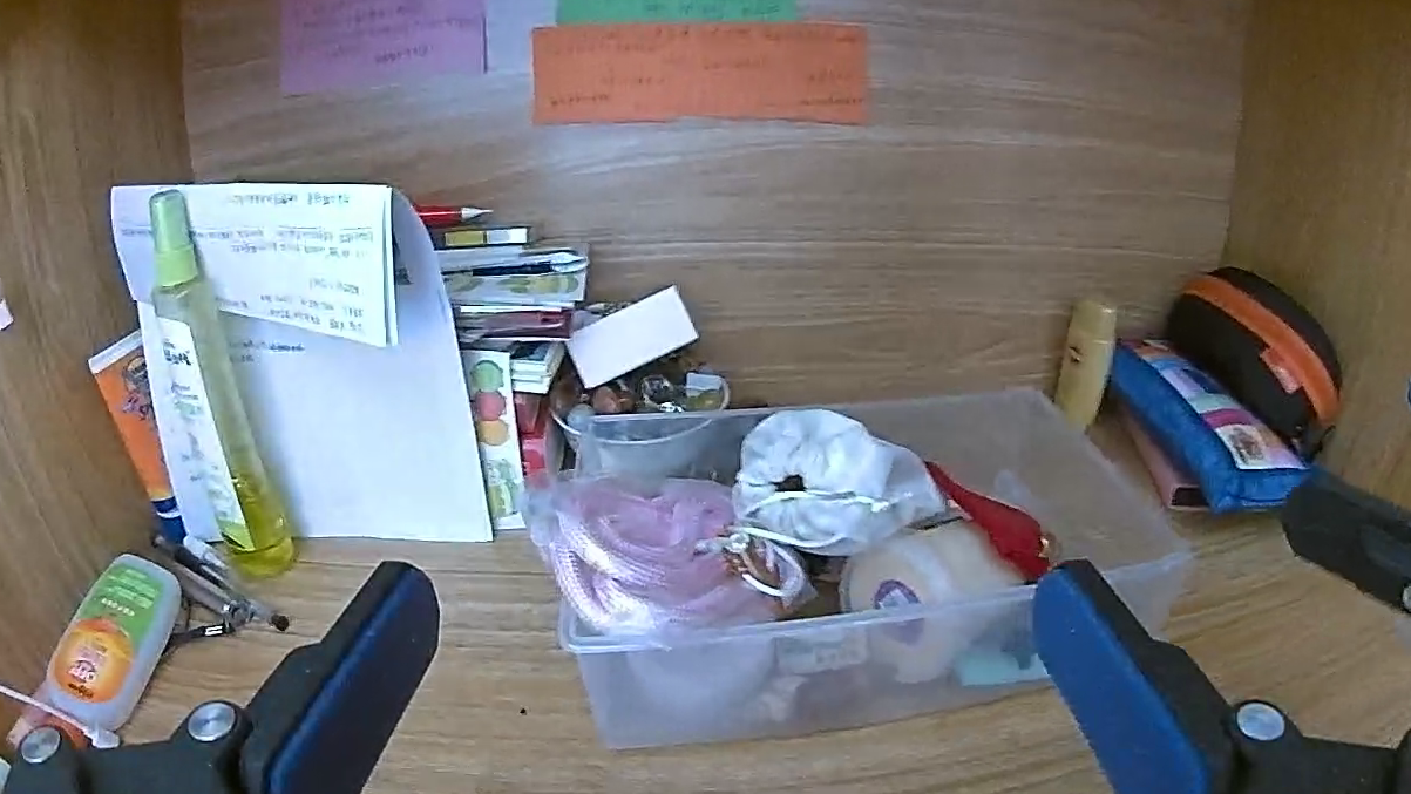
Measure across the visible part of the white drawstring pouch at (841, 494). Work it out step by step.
Actual size ~ 5.7 cm
Edge pixels: (821, 555), (864, 426)
Size in pixels = sqrt((864 - 821)**2 + (555 - 426)**2) = 136 px
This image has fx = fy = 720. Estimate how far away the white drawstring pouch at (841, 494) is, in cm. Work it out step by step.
Depth = focal length * actual size / size in pixels = 720 * 5.7 / 136 = 30.2 cm
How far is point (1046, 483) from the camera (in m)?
0.385
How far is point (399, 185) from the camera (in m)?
0.425
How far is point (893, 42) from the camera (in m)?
0.421
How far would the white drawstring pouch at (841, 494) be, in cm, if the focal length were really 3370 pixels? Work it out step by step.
Depth = focal length * actual size / size in pixels = 3370 * 5.7 / 136 = 141.2 cm
